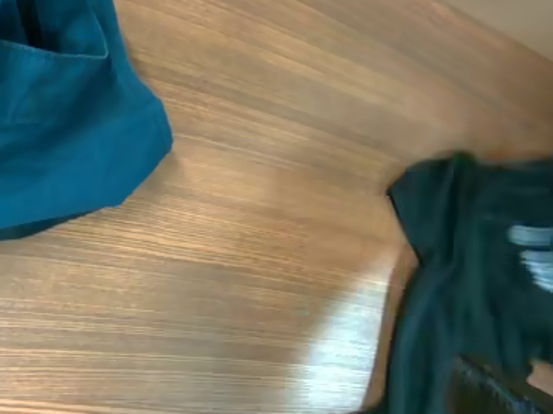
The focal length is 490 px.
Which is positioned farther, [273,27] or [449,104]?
[449,104]

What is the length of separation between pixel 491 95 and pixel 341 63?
10.32 inches

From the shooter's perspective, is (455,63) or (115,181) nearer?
(115,181)

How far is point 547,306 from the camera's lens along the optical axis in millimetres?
658

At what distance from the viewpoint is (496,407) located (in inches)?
3.33

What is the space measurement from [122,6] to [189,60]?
73mm

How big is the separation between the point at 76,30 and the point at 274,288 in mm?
278

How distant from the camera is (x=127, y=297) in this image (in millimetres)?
377

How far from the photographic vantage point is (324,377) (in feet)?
1.562

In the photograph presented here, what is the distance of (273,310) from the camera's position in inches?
17.83

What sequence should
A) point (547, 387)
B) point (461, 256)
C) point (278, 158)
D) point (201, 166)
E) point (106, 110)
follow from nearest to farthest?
point (106, 110)
point (201, 166)
point (278, 158)
point (461, 256)
point (547, 387)

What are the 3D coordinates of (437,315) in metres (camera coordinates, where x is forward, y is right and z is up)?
(0.574, 0.177, -0.121)

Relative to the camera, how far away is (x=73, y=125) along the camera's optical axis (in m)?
0.290

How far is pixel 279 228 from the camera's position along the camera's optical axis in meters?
0.468

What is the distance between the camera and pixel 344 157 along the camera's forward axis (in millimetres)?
528

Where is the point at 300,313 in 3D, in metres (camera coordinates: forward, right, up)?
(0.470, 0.021, -0.101)

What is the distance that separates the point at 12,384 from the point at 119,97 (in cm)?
21.5

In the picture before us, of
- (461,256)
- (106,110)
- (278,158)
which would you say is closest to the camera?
(106,110)

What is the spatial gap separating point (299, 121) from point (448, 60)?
264mm

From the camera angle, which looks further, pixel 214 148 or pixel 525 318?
pixel 525 318

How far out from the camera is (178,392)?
39.2cm

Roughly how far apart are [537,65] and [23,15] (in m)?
0.729

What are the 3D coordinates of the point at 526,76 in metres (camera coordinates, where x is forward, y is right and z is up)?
(0.747, 0.355, 0.189)
